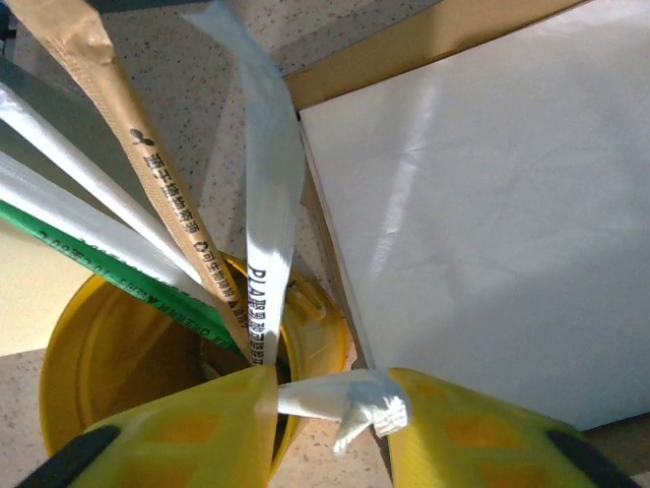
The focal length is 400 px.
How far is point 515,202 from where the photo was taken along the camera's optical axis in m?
0.205

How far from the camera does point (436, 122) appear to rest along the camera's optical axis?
8.54 inches

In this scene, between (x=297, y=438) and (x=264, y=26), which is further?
(x=264, y=26)

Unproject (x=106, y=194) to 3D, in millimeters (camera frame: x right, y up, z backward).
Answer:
(-59, 13, -107)

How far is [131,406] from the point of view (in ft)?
0.559

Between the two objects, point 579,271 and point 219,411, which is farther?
point 579,271

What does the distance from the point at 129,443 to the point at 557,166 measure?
0.219 meters

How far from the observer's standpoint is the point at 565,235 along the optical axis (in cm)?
19.8

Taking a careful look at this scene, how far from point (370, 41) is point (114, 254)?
0.157m

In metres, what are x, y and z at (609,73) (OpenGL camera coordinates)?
(0.148, 0.088, -0.203)

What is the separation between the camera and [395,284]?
0.694 ft

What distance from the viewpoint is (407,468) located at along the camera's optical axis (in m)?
0.065

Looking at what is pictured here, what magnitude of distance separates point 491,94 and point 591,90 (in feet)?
0.164

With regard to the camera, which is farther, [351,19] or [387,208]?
[351,19]

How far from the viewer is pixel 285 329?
12.3 centimetres

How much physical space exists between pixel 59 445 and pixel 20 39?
32.9cm

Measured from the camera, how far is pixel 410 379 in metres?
0.083

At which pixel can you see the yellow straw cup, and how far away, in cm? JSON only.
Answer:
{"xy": [102, 356], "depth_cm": 15.8}
